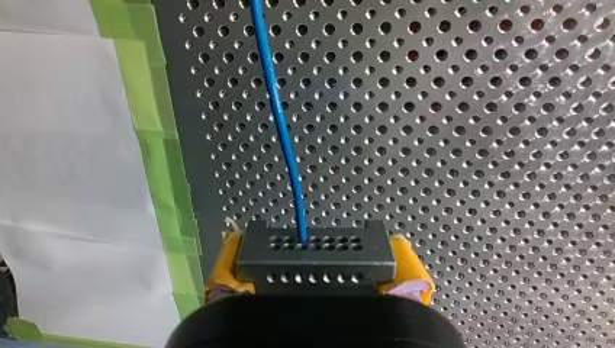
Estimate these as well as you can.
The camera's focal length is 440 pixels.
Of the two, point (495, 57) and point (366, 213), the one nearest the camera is point (495, 57).
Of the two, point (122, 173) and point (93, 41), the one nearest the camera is point (93, 41).
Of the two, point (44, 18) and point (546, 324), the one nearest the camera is point (44, 18).
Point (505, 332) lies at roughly 47.2 centimetres from the camera.
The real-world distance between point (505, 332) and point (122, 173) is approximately 43.3 centimetres.
